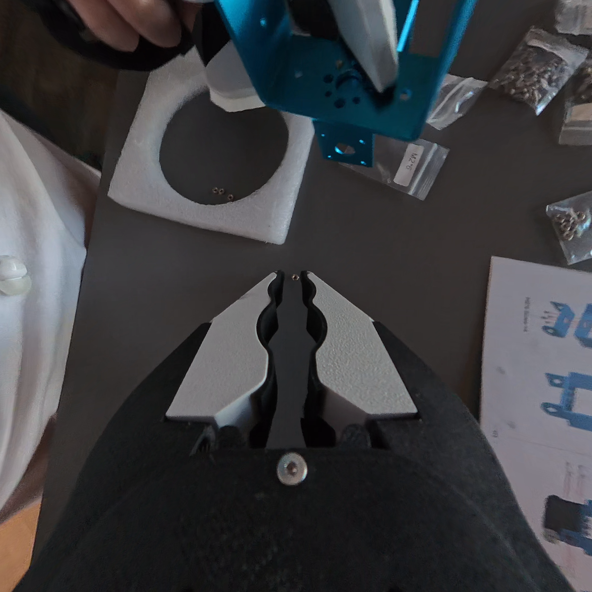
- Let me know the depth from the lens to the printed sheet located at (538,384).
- The camera is 146 millimetres from the printed sheet located at (538,384).
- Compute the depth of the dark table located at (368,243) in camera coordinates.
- The depth is 163 millimetres.
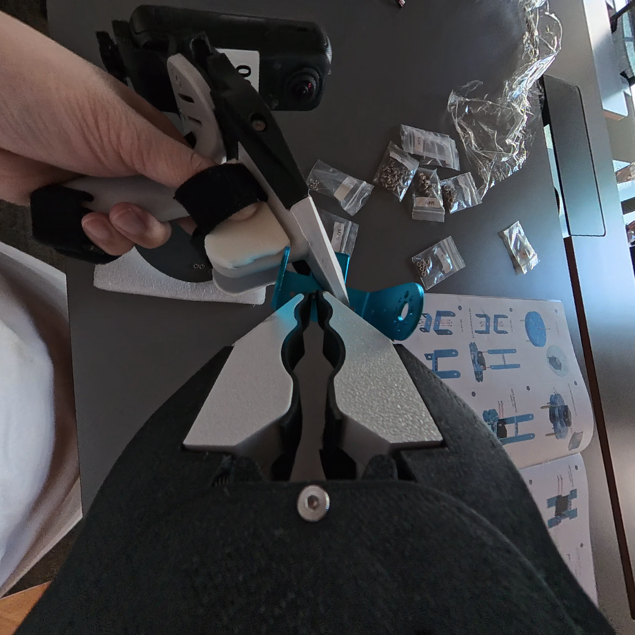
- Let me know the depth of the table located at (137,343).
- The camera is 196 millimetres from the table located at (137,343).
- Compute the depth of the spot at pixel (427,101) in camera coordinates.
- The depth is 321 millimetres.
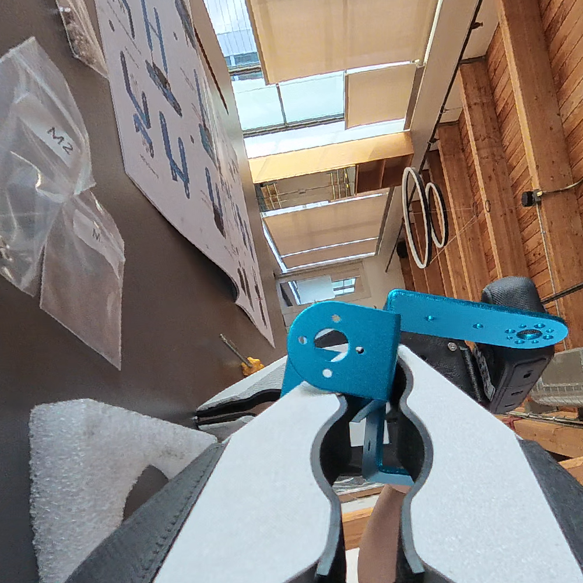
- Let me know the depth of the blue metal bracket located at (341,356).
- The camera is 120 millimetres from the blue metal bracket located at (341,356).
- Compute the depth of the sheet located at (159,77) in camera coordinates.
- The depth is 367 millimetres.
